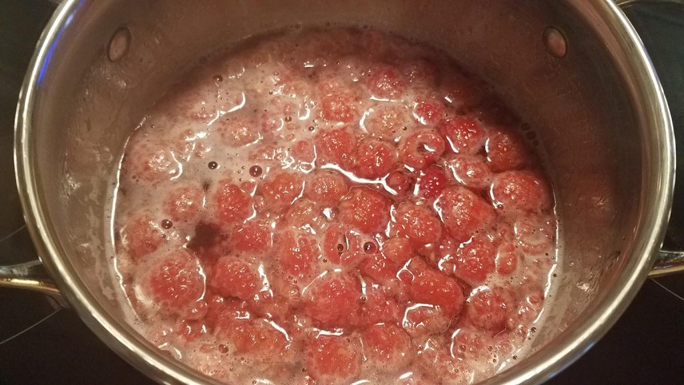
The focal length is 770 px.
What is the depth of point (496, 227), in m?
0.298
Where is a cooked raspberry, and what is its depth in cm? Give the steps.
Location: (250, 334)
Endpoints: (218, 323), (286, 348)
Size in the image = √((286 − 218)² + (348 − 323)²) = 72 px
Real size ≈ 2.6 cm
Distance from the camera = focal length × real size / size in the image = 770 × 2.6 / 72 = 27.8 cm
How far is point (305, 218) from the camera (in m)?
0.293
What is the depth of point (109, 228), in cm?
29.7
